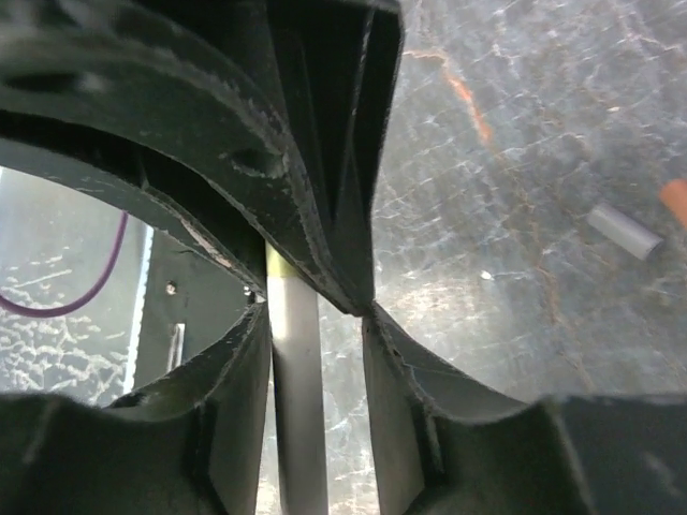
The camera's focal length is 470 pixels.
farther of point x=398, y=333 and point x=648, y=333:
point x=648, y=333
d(point x=72, y=181, point x=648, y=333) (millimeters):
232
point x=67, y=271 z distance from camera (millimeters):
460
camera-nearest of point x=303, y=47 and point x=578, y=130:
point x=303, y=47
point x=319, y=459 camera range (millimeters):
120
point x=72, y=181 range from camera (millimeters):
78
3D dist point x=67, y=271 to point x=578, y=130 (millimeters):
465
